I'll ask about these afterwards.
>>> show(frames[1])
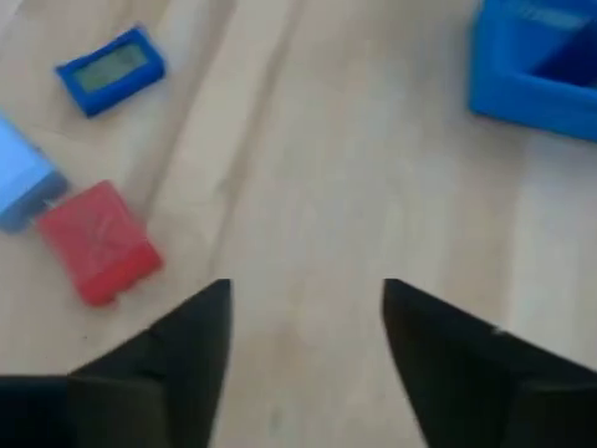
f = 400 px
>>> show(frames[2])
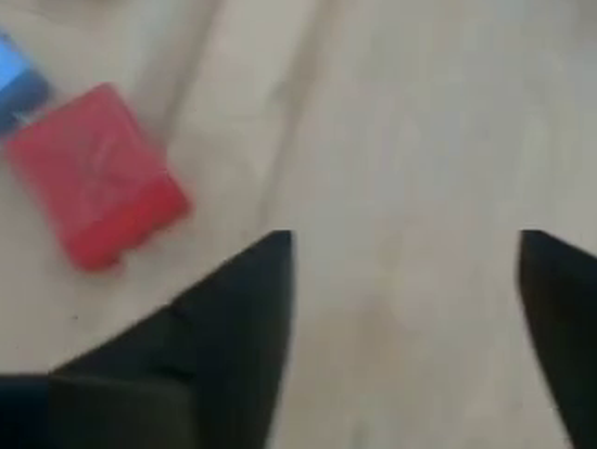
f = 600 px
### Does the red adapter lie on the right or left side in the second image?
left

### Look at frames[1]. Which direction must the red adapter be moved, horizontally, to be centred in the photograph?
right

